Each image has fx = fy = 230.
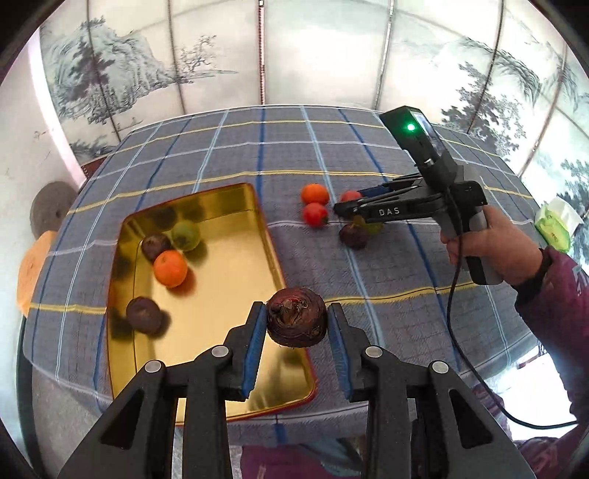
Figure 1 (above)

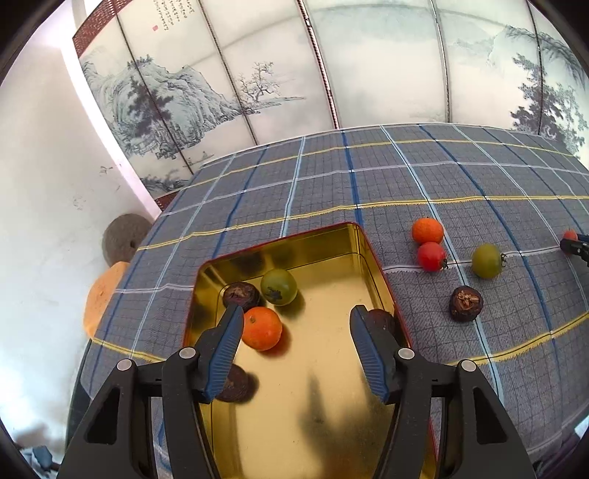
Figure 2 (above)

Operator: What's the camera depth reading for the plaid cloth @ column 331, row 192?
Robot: 13.3 in.
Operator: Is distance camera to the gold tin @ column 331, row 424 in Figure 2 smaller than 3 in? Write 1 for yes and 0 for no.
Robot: 0
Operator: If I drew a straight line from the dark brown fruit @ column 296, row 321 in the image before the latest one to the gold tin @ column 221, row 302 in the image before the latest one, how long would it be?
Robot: 5.4 in.
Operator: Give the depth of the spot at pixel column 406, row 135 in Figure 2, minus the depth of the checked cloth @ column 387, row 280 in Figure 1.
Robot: 7.3 in.
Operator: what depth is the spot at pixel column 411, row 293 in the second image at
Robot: 7.7 in.
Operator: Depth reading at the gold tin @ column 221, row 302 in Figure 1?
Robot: 8.7 in.
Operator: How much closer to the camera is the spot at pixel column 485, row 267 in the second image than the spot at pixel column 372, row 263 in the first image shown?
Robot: 3.7 in.
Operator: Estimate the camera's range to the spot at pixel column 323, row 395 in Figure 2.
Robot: 6.2 in.
